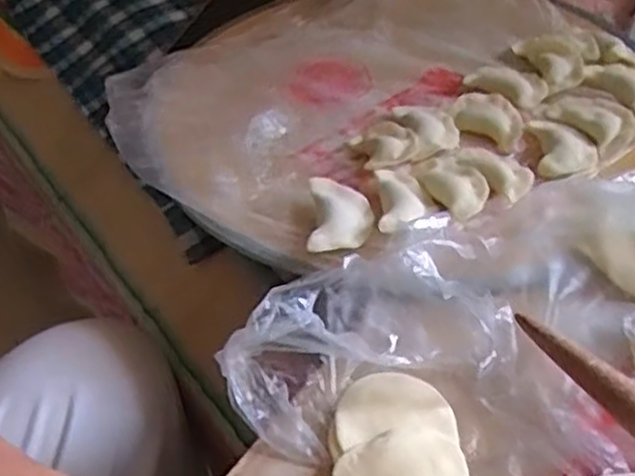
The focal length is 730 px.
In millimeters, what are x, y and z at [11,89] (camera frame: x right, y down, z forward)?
(-328, -159, 782)

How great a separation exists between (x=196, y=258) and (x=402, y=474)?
27.9cm

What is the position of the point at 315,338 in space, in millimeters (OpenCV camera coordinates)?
(-1, 45, 329)

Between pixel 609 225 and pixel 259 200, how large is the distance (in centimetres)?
19.5

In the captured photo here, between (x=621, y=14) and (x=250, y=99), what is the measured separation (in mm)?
326

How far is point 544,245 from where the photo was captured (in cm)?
38.7

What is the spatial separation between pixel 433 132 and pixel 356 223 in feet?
0.32

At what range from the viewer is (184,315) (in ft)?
1.77

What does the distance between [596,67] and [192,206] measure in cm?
29.2

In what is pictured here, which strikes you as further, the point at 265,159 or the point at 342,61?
the point at 342,61

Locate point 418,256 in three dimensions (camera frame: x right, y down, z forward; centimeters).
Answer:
(4.9, 0.9, 35.2)

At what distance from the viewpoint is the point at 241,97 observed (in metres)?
0.50

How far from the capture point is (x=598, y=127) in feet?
1.50

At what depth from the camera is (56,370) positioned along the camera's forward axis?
468 mm

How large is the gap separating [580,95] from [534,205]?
0.430ft

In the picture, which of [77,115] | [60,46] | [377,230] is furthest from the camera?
[60,46]

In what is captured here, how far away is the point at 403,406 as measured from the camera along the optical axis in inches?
12.95

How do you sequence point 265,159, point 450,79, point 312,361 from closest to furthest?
point 312,361 < point 265,159 < point 450,79

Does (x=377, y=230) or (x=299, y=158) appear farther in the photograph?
(x=299, y=158)

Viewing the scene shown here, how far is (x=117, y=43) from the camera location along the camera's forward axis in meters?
0.73

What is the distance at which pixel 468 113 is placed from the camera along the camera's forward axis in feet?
1.57

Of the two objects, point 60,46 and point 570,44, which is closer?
point 570,44

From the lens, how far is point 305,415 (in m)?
0.34
